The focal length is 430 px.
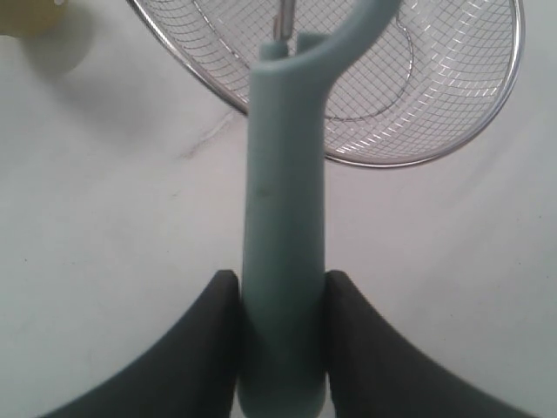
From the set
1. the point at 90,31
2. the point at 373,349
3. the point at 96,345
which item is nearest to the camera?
the point at 373,349

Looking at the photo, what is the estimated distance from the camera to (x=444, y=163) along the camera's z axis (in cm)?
32.0

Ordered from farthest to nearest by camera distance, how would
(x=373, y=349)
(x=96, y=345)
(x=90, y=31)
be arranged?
(x=90, y=31), (x=96, y=345), (x=373, y=349)

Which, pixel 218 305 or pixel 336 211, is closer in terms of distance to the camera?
pixel 218 305

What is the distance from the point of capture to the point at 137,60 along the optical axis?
30.3 cm

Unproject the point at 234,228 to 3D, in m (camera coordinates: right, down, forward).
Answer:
(-0.030, 0.027, 0.296)

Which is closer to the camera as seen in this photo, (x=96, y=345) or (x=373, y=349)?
(x=373, y=349)

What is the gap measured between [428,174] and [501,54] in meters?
0.092

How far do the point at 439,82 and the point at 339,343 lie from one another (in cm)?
27.4

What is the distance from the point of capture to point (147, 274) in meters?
0.285

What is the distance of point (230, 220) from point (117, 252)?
0.251 feet

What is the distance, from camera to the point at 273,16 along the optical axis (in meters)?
0.318

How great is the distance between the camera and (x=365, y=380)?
0.069 m

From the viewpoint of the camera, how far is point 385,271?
304mm

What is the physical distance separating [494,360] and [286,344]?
0.874 ft

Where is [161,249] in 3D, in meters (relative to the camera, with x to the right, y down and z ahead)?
(-0.078, 0.040, 0.289)

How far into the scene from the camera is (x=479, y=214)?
0.318 m

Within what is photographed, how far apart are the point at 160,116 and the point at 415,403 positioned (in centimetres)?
27.2

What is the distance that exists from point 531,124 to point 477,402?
32.8 cm

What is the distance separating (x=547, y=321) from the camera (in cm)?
31.2

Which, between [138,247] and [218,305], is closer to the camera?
[218,305]

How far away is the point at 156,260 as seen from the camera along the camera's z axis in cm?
28.7

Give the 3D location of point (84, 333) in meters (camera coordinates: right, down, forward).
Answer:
(-0.123, 0.092, 0.276)
